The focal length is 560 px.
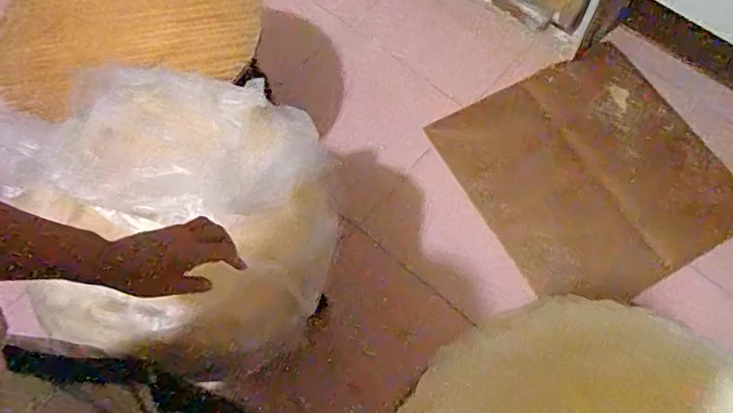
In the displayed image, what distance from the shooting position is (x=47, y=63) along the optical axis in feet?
3.788

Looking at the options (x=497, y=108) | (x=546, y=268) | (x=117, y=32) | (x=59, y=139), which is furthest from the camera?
(x=497, y=108)

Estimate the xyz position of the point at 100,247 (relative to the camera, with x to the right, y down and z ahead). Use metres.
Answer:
(-0.270, 0.042, 0.592)

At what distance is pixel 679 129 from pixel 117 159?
1.462 metres

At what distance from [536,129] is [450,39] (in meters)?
0.447

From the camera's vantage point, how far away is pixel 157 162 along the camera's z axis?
906 millimetres

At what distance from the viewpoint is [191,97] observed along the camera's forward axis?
0.953m

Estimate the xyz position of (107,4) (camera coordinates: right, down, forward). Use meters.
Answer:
(-0.558, -0.436, 1.261)

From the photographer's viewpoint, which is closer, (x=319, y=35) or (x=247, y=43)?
(x=247, y=43)

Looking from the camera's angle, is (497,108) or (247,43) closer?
(247,43)

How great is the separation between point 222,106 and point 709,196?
130.0 centimetres

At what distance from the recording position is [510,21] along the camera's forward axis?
1800 millimetres

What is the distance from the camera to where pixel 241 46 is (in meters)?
1.280

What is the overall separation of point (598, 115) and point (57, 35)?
1.403m

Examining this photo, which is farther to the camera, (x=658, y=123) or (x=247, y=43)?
(x=658, y=123)

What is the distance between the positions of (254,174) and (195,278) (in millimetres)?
298

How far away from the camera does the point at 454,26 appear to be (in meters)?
1.858

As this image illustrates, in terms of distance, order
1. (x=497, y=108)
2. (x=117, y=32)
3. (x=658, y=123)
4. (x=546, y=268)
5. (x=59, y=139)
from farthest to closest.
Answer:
(x=497, y=108) → (x=658, y=123) → (x=546, y=268) → (x=117, y=32) → (x=59, y=139)

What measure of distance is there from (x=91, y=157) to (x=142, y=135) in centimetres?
8.0

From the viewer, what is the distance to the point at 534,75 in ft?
5.756

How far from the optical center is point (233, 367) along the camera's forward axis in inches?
32.94

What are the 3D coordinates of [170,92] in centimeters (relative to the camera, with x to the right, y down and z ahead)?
(-32.2, -19.0, 95.5)

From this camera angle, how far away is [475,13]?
1.839 metres
